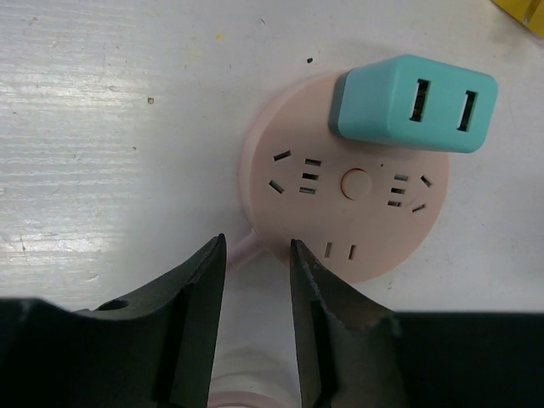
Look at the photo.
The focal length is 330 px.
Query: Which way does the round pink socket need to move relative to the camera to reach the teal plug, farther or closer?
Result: closer
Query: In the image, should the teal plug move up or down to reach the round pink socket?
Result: down
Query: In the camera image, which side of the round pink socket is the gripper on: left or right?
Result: left
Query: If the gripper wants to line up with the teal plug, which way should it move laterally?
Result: right
